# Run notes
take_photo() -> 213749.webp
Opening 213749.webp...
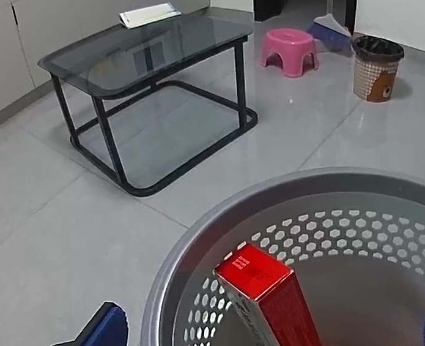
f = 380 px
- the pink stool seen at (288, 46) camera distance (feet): 6
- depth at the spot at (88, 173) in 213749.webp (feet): 5
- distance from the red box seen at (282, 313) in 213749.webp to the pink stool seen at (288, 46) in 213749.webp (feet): 6
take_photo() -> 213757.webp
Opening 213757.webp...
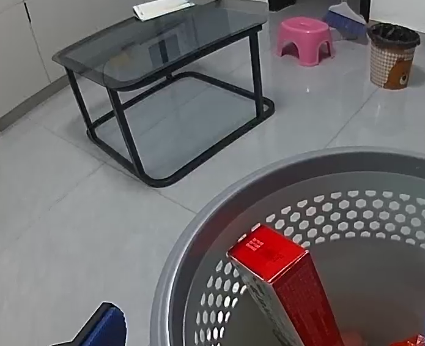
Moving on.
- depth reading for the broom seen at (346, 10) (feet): 7
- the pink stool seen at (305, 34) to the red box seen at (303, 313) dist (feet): 6
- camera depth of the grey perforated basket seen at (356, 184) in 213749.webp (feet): 1
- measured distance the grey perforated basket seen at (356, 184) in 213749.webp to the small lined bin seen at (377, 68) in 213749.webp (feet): 5
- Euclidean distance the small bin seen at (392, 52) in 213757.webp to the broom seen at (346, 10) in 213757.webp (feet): 2
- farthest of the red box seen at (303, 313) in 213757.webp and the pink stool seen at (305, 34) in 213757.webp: pink stool
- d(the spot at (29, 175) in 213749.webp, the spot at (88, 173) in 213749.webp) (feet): 1
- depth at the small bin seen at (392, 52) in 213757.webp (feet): 5
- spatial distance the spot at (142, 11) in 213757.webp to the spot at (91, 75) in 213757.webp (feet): 2
